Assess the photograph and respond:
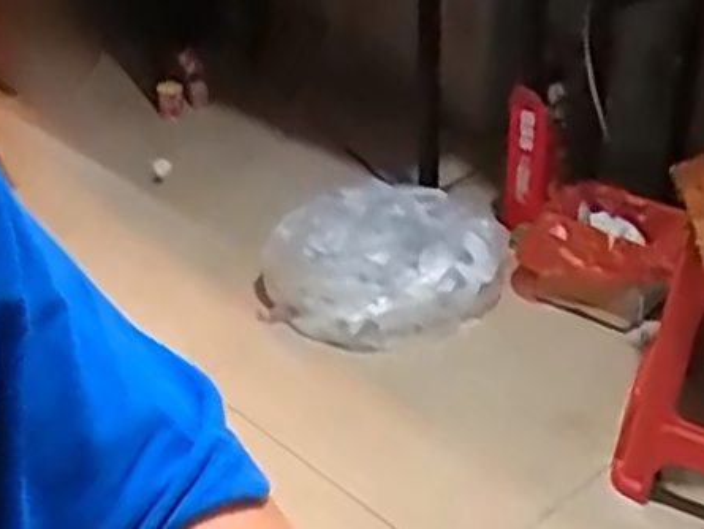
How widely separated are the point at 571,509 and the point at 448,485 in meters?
0.194

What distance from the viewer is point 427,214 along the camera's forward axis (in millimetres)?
1735

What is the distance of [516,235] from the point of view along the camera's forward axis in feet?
6.042

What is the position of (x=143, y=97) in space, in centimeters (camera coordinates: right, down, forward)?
(-51.9, -41.5, 248.9)

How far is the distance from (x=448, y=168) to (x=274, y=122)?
1.433 feet

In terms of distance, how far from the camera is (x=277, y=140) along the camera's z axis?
2.318 m

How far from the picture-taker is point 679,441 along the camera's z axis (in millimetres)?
1318

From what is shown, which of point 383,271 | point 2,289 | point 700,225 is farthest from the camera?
point 383,271

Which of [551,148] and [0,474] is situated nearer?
[0,474]

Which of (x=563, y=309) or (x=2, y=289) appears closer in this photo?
(x=2, y=289)

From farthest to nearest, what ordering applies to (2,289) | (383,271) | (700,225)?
(383,271) → (700,225) → (2,289)

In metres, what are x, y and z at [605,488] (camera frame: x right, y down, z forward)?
(0.360, 0.318, 1.417)

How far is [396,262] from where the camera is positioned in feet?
5.564

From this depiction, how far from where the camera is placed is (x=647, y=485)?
1.374 m

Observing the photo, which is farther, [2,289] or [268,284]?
[268,284]

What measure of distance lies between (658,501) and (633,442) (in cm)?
8.5

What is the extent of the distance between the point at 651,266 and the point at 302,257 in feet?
1.940

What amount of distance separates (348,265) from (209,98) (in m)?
0.946

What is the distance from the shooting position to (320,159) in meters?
2.157

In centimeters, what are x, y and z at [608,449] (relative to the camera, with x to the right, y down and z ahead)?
(36.5, 26.2, 141.9)

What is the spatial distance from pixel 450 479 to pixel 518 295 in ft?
1.500

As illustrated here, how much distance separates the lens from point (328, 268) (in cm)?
171.5

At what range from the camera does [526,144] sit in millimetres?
1812
